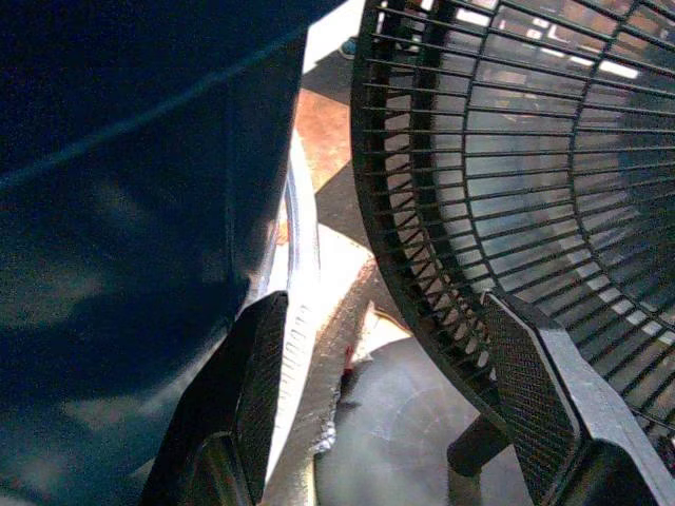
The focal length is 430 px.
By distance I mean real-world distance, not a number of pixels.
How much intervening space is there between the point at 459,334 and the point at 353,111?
13.6 centimetres

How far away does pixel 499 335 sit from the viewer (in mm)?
103

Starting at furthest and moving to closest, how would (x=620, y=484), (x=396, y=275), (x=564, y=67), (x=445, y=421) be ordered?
(x=445, y=421) > (x=396, y=275) > (x=564, y=67) > (x=620, y=484)

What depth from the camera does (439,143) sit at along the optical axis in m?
0.212

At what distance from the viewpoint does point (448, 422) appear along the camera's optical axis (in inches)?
21.31

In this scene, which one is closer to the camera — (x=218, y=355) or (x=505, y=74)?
(x=218, y=355)

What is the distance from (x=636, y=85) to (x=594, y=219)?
2.39 inches

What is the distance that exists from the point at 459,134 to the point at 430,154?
1.8 cm

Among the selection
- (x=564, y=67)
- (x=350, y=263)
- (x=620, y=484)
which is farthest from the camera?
(x=350, y=263)

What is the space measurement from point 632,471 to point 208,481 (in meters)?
0.063

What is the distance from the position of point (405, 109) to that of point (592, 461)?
0.176 metres

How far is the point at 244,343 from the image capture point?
8.5 cm

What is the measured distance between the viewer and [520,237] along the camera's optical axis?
216 millimetres

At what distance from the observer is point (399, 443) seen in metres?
0.518

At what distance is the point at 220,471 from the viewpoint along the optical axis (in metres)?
0.069

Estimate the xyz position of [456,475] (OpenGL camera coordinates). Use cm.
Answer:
(14.3, -26.7, -49.9)

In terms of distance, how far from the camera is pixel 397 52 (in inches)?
8.02

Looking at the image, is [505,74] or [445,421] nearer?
[505,74]

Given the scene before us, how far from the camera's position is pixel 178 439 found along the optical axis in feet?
0.220

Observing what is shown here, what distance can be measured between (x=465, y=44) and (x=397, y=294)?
13.1cm

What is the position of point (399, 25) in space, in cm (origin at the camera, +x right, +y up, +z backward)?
(3.0, 10.5, -19.9)

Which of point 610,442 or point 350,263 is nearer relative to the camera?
point 610,442

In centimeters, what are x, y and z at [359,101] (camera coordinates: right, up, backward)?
(1.2, 7.5, -21.7)
